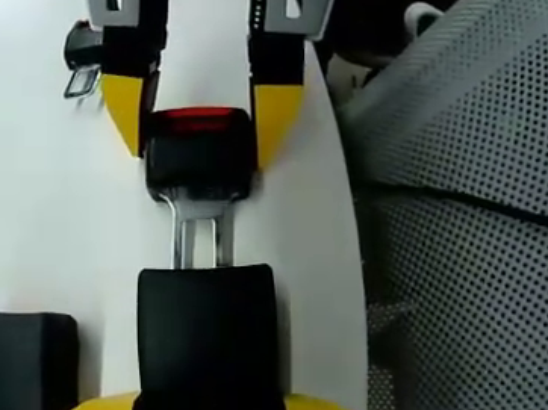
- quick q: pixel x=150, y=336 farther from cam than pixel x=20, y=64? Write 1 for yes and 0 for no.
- 0
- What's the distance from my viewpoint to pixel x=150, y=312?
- 0.102 meters
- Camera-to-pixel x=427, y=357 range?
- 0.138 meters
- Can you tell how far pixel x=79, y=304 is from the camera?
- 0.120 meters
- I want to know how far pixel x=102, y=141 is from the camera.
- 0.162 meters
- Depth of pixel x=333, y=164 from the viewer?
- 0.180 meters
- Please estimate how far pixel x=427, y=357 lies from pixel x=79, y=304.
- 0.173 meters
